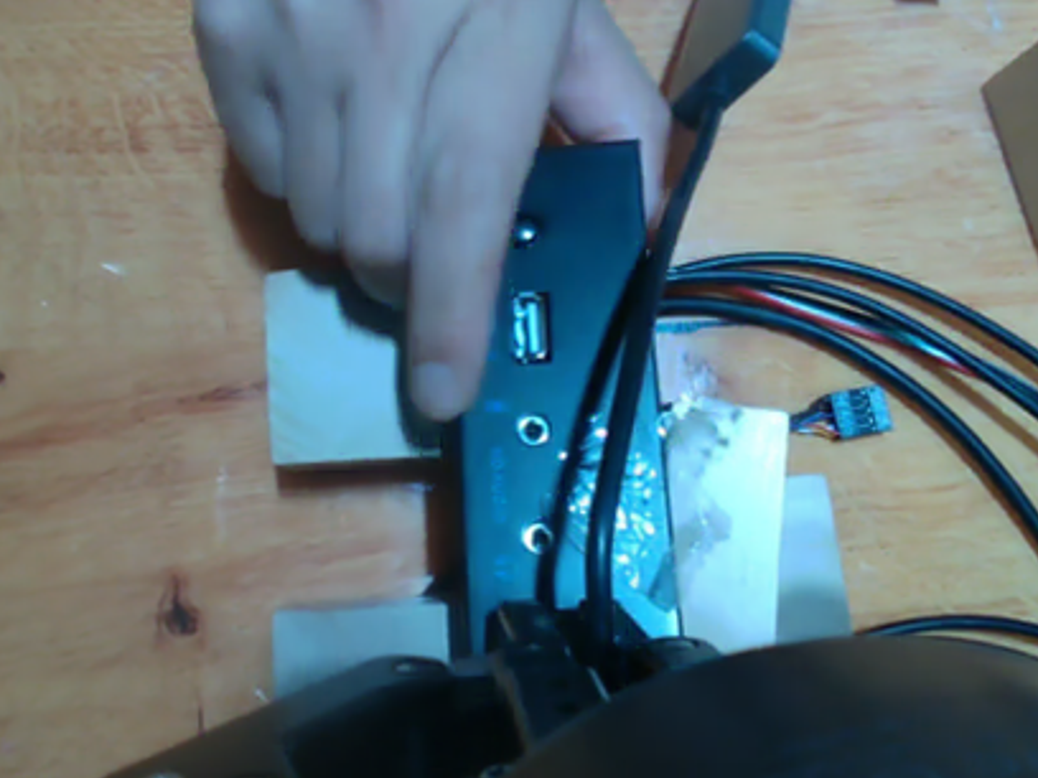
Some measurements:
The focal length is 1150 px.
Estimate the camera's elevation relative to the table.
12.8 inches

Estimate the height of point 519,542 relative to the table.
4.2 inches

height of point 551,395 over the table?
3.7 inches

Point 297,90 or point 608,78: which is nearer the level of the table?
point 608,78

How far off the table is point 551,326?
3.4 inches

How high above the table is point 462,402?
3.9 inches

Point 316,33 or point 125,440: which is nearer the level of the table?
point 125,440

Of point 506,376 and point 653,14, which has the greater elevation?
point 506,376

